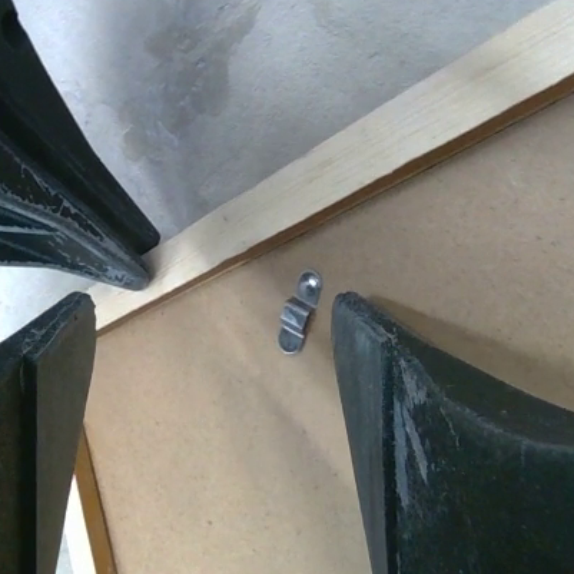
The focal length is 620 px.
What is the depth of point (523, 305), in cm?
12.5
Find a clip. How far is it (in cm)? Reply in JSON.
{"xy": [298, 312], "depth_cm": 16.2}
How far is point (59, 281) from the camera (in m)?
0.267
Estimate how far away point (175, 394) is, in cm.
20.0
